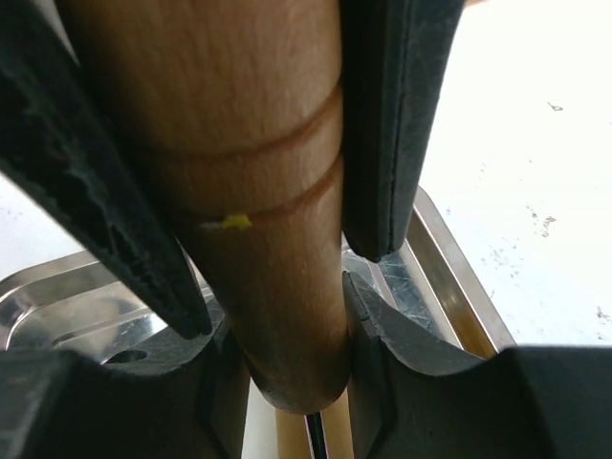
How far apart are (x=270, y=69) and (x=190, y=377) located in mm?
46

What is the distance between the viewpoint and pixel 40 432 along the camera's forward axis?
3.1 centimetres

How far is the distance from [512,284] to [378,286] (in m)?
0.069

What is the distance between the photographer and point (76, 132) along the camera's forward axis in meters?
0.036

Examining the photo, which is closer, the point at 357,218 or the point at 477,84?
the point at 357,218

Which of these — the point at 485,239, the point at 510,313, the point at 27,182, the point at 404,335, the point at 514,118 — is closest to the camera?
the point at 27,182

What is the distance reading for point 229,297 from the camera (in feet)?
0.216

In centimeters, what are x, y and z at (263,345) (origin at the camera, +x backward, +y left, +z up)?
(-7.8, 0.8, -2.2)

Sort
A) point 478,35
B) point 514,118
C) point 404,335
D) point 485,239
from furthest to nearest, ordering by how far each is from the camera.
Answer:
point 478,35 > point 514,118 > point 485,239 > point 404,335

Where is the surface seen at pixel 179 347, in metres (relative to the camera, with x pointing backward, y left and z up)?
(-0.079, 0.024, -0.023)

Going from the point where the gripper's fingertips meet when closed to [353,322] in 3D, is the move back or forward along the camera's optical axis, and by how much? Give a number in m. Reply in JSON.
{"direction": "back", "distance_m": 0.036}

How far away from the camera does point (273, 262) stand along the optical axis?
0.190 feet

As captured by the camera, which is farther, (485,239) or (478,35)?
(478,35)

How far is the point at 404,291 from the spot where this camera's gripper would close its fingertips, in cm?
8.7

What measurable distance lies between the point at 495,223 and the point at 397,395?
0.193m

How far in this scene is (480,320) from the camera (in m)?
0.202

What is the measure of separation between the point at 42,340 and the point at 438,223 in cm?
22.1

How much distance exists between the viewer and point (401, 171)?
0.192ft

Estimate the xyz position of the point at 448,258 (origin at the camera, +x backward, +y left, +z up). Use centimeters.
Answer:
(-21.8, -7.5, -1.5)

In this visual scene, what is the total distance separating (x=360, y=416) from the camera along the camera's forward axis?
10.6 cm

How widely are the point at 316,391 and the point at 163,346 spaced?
0.039 metres

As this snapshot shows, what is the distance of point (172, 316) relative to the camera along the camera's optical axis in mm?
60

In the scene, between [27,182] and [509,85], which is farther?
[509,85]

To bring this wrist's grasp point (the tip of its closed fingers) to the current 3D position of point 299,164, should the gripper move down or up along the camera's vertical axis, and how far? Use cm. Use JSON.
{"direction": "up", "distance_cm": 2.5}

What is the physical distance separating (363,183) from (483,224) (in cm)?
19.4

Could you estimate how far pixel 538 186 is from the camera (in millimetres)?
244

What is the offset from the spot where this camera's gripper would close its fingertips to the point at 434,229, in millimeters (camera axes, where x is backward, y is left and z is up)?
(-76, -72, 18)
